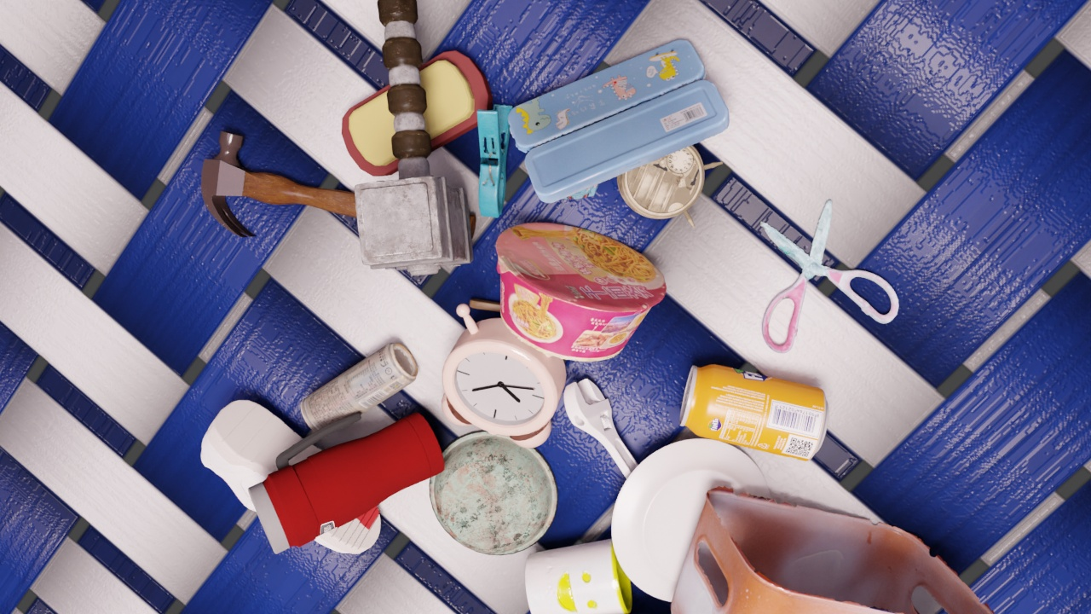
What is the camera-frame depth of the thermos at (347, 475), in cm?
86.9
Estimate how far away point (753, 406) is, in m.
0.793
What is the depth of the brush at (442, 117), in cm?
85.6
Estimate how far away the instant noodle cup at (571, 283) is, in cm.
80.7
